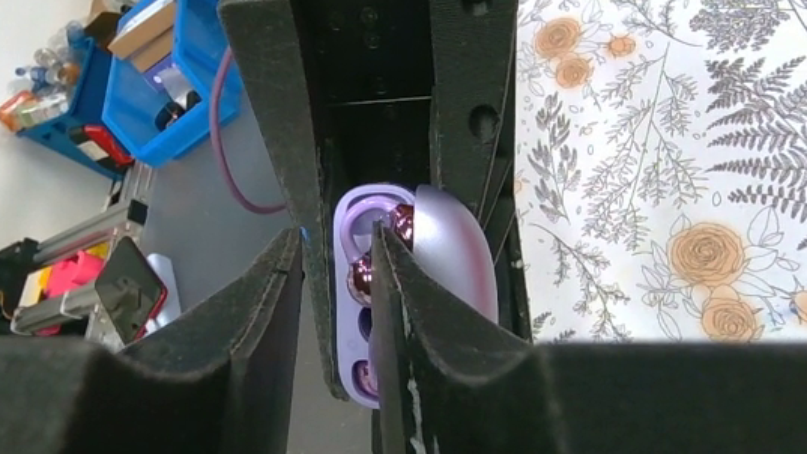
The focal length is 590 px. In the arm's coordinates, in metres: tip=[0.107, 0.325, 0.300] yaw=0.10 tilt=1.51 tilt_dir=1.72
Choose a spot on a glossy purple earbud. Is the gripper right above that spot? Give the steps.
Glossy purple earbud: at (361, 280)
Going straight down, the gripper lands at: (647, 428)
Error right in the picture ≈ -0.005 m
Error up in the picture ≈ -0.003 m
Picture right, in the arm's axes = (cos(yaw), sin(yaw)) = (cos(0.10), sin(0.10)) = (0.995, 0.100)
Picture up, in the arm's axes = (-sin(yaw), cos(yaw)) = (-0.100, 0.995)
Move = error right × picture right + error up × picture up = -0.005 × (0.995, 0.100) + (-0.003) × (-0.100, 0.995) = (-0.005, -0.003) m
Goal = tip + move = (0.107, 0.325) + (-0.005, -0.003) = (0.102, 0.322) m
Distance to move = √((-0.005)² + (-0.003)²) = 0.006 m
Lined up (within 0.02 m)? 0.006 < 0.02, so yes
